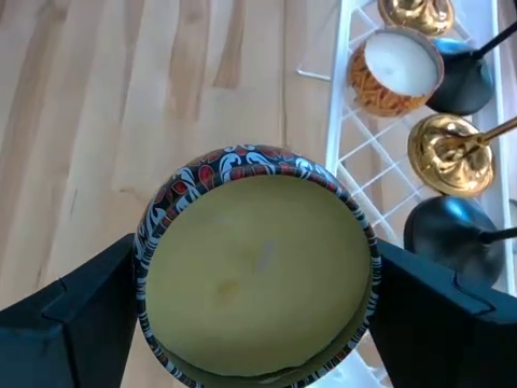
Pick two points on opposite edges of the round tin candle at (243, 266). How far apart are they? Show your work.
Actual size ≈ 6.1 cm
Edges: (135, 266), (380, 266)
Size in pixels = 380 − 135 = 245 px
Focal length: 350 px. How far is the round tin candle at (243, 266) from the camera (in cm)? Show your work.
Distance = focal length × actual size ÷ size in pixels = 350 × 6.1 ÷ 245 = 8.7 cm
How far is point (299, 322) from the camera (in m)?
0.097
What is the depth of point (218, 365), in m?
0.096
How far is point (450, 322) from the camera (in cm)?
6.6
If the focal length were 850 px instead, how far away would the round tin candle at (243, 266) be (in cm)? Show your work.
Distance = focal length × actual size ÷ size in pixels = 850 × 6.1 ÷ 245 = 21.2 cm
